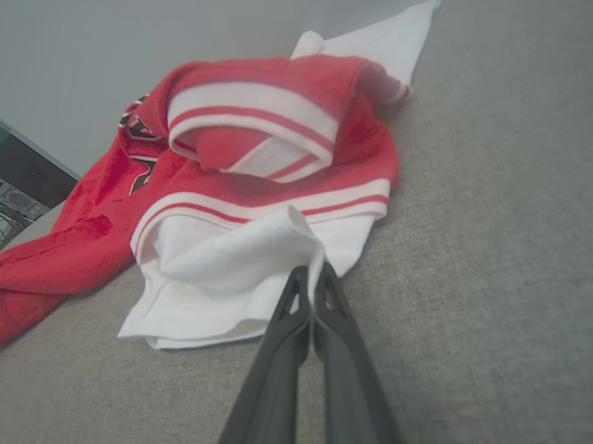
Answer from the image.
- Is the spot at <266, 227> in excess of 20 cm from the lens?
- nope
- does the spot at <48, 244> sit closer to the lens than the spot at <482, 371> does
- nope
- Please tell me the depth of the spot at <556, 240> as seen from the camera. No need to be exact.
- 9 cm
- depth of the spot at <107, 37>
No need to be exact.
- 56 cm
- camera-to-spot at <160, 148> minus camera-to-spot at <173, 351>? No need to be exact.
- 8 cm
